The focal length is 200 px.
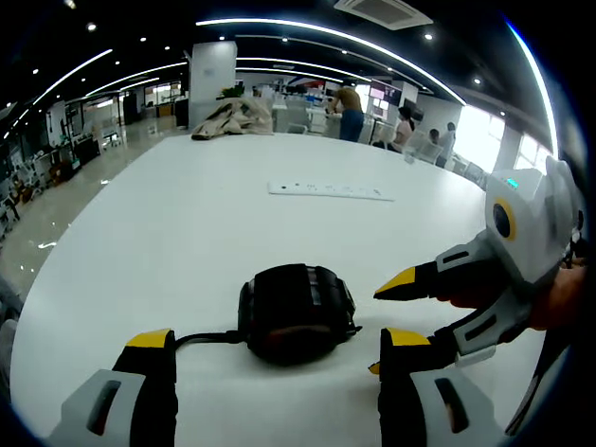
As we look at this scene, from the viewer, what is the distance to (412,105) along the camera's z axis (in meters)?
3.180

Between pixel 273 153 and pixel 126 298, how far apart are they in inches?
21.31

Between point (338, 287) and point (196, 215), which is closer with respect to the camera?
point (338, 287)

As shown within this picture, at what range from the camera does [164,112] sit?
14.026 ft

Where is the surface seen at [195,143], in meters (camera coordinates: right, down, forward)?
(-0.374, -0.304, 0.636)

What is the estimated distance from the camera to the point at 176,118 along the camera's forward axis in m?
4.384

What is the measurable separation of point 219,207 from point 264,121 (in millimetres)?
713

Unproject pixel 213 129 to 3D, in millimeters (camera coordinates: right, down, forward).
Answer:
(-353, -409, 738)

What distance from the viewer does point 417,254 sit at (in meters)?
0.301

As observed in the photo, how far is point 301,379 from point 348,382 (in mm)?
44

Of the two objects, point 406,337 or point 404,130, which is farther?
point 404,130

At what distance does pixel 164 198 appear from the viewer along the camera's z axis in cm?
32.4

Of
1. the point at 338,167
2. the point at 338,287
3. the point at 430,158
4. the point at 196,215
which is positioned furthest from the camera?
the point at 430,158

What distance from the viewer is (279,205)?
35.3 centimetres

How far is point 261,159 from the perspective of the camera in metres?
0.537

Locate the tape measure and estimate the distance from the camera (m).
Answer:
[295,311], 0.111 m

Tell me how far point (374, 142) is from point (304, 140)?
275.9 centimetres

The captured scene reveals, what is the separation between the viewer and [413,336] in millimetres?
79
